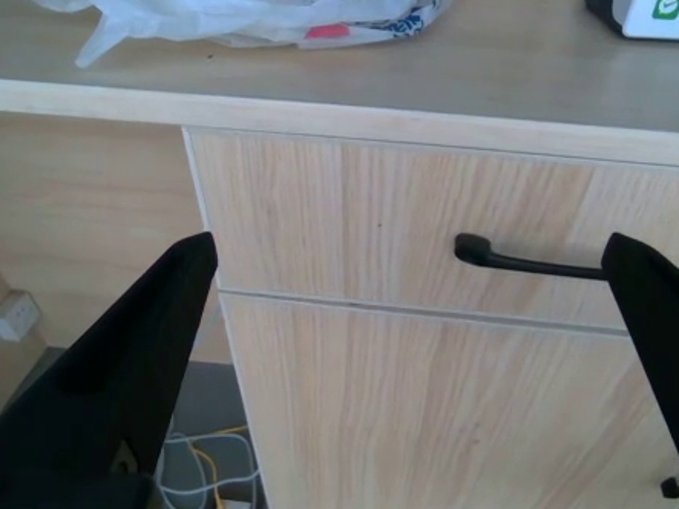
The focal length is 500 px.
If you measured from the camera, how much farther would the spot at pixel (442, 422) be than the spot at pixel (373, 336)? Approx. 6.5 cm
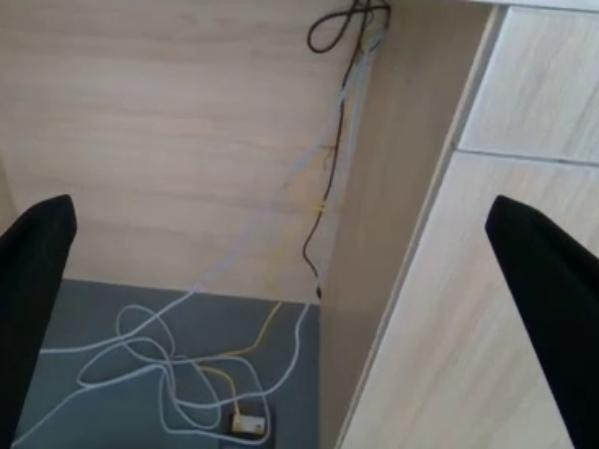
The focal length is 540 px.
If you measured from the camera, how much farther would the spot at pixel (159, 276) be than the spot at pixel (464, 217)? Approx. 75.8 cm
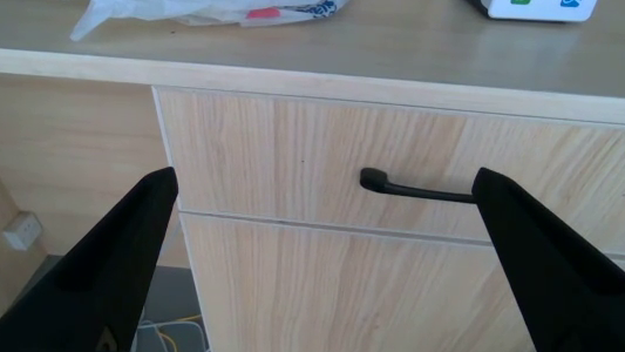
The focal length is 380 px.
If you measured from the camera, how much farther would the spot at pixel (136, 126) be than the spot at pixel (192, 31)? Approx. 59.2 cm
